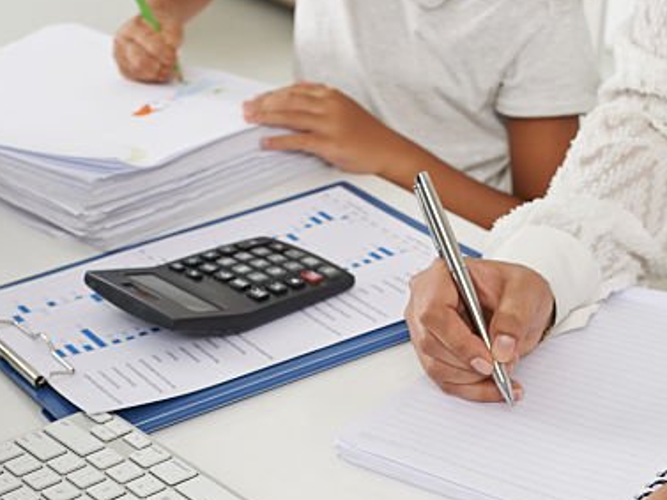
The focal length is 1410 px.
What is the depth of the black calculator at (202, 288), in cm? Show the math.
Edge pixels: (85, 274), (354, 283)
Real span: about 18.9 cm
Apparent span = sqrt((354 - 85)^2 + (283 - 274)^2) = 269 px
Distance = focal length * real span / apparent span = 1410 * 18.9 / 269 = 99.1 cm
